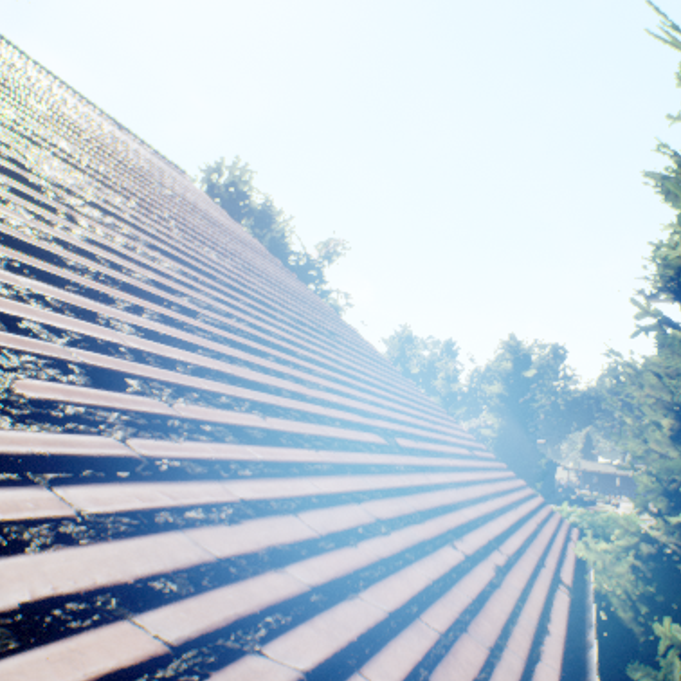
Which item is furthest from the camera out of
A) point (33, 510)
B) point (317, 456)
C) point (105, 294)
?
point (317, 456)

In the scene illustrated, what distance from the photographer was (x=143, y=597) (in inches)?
54.8

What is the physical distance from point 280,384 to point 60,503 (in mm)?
2107

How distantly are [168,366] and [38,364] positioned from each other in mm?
710

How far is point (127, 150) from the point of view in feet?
20.3

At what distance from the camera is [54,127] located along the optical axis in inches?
181

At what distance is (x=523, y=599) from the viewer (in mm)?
3697

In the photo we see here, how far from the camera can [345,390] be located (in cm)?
477

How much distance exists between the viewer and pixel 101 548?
1.43 m

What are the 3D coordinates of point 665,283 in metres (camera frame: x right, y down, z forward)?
(4.72, -0.82, 7.77)

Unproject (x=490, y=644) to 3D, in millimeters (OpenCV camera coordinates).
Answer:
(720, 1431, 2668)

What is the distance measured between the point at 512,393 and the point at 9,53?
4932 cm

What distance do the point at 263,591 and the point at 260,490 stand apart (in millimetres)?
530

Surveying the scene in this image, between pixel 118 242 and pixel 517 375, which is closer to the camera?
pixel 118 242

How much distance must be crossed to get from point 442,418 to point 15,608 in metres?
7.22

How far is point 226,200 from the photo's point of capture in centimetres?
5499

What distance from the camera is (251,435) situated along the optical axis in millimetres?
2599

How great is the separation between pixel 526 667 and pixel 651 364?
6150 mm

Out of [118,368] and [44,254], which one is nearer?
[118,368]

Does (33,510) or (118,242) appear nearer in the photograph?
(33,510)

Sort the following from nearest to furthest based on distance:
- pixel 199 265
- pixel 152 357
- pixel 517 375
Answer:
pixel 152 357 → pixel 199 265 → pixel 517 375

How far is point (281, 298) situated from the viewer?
6.06 meters

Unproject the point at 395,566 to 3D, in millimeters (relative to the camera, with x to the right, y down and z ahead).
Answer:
(260, 1010, 2586)
